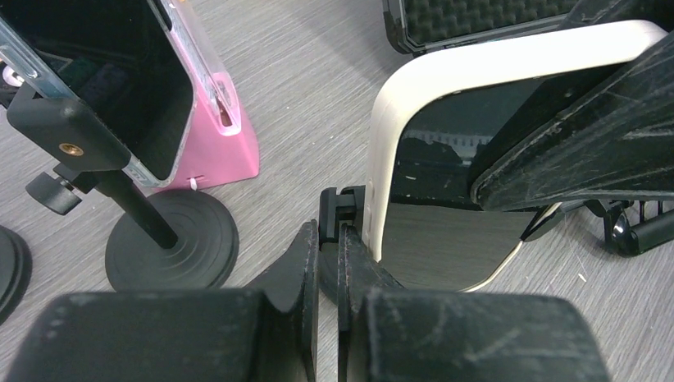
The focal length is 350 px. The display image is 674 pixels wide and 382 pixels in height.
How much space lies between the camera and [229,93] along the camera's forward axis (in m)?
0.322

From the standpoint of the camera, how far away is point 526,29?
42.3 cm

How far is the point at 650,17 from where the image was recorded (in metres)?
0.084

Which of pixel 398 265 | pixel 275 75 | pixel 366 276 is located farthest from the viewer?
pixel 275 75

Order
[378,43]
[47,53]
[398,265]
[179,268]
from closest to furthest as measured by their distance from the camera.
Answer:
[47,53]
[398,265]
[179,268]
[378,43]

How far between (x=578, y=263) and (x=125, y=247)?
41.6 cm

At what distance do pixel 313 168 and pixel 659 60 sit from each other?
0.313 m

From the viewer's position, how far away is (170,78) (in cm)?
18.5

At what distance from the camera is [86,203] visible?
33.4 cm

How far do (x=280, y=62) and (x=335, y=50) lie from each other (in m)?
0.076

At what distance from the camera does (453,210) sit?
123mm

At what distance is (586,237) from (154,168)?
1.279 feet

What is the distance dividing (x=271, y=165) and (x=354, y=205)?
245 millimetres

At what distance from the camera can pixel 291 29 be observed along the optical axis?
475mm

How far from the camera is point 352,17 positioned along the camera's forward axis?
496 millimetres

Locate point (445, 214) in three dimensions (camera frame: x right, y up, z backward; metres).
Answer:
(0.038, -0.008, -0.124)

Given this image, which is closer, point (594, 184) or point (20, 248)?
point (594, 184)

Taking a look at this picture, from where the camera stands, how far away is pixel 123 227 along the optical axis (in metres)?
0.308

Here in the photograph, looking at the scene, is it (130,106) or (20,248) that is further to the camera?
(20,248)

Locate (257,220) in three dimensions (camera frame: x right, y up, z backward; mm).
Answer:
(-76, -28, -339)

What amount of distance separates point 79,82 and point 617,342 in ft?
1.376

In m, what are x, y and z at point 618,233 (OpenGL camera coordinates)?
(0.264, -0.040, -0.331)

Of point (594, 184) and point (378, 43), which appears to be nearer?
point (594, 184)
